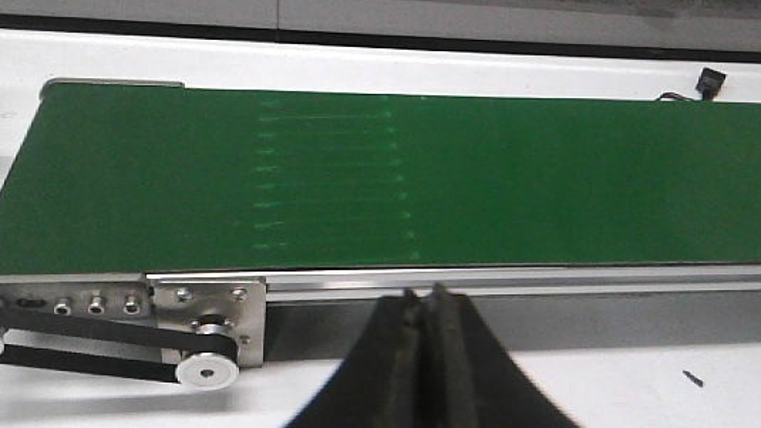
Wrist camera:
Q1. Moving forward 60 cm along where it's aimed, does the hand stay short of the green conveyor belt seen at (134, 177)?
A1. No

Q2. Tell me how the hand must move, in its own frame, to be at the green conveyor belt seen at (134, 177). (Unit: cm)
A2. Left by 15 cm / down by 5 cm / forward by 25 cm

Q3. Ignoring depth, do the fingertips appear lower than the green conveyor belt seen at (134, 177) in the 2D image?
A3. Yes

